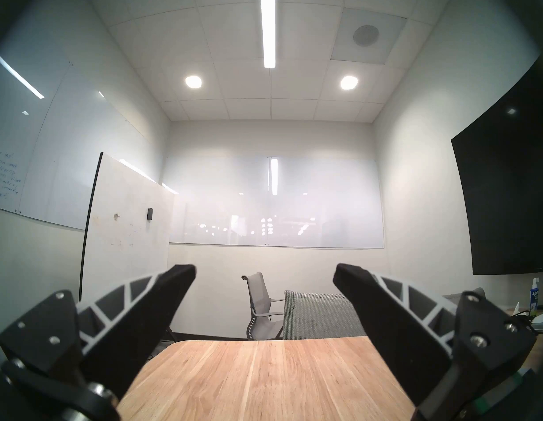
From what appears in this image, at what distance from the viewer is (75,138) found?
1480 mm

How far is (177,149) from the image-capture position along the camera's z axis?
308.4 centimetres

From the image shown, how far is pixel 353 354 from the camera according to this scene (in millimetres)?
680

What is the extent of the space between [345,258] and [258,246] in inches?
43.92

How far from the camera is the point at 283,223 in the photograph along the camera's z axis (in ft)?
9.159

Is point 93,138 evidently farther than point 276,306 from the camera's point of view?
No

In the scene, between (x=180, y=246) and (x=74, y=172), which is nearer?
(x=74, y=172)

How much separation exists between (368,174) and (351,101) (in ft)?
3.287

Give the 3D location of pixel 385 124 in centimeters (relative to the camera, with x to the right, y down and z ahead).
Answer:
(149.9, -112.7, 268.9)

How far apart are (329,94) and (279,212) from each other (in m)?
1.618

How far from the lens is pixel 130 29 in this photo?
64.06 inches

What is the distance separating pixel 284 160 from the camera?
3.004 m

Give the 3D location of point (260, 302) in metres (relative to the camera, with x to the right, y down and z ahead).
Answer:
(-0.083, 0.748, 1.715)

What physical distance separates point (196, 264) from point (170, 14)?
268.4 centimetres

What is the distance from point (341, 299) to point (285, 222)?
5.946 ft

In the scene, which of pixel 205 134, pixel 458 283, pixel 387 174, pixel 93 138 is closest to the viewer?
pixel 458 283

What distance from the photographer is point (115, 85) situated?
6.179 feet

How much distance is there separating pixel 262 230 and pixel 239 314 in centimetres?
105.9

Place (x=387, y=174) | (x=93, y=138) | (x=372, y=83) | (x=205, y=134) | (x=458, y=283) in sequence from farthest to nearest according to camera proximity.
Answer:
(x=205, y=134) > (x=387, y=174) > (x=372, y=83) > (x=93, y=138) > (x=458, y=283)

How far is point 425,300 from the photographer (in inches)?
2.58

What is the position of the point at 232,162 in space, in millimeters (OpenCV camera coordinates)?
(-539, -682, 3013)

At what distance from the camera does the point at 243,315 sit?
253.3cm

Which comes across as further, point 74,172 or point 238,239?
point 238,239
